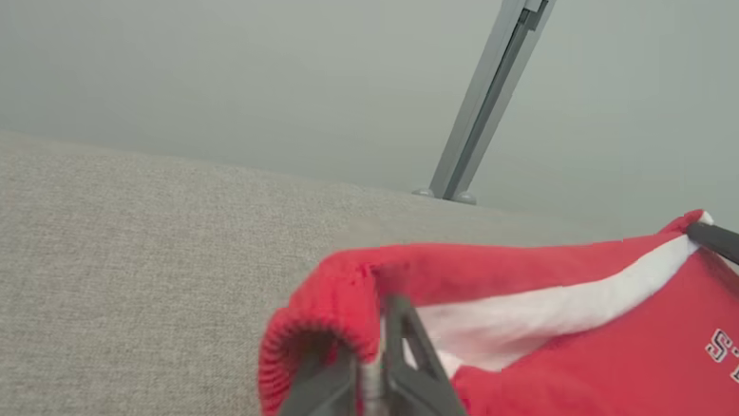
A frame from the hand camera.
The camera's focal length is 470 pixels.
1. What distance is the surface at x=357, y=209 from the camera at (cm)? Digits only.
30.0
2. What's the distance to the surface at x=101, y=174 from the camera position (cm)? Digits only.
26.0
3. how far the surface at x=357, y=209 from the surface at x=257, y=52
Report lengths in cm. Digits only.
32.6
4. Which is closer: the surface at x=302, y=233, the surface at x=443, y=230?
surface at x=302, y=233
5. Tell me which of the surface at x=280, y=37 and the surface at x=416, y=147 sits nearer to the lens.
surface at x=280, y=37
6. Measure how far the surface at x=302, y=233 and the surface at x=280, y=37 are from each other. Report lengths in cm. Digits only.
36.1
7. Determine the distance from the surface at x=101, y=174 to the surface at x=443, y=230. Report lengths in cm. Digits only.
20.1
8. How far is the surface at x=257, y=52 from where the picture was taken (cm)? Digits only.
55.0
